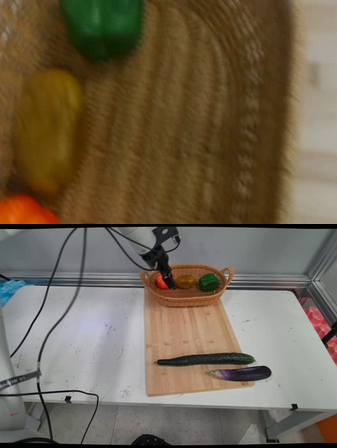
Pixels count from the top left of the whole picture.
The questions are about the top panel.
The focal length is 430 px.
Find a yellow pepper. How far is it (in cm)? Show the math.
Location: (48, 131)
Edges: (41, 193), (52, 68)
Apparent size = sqrt((52 - 41)^2 + (193 - 68)^2) = 125 px
True size: about 9.3 cm
Depth = focal length * true size / apparent size = 430 * 9.3 / 125 = 32.0 cm
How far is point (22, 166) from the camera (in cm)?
31.3
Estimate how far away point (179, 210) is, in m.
0.328
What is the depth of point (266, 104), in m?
0.289
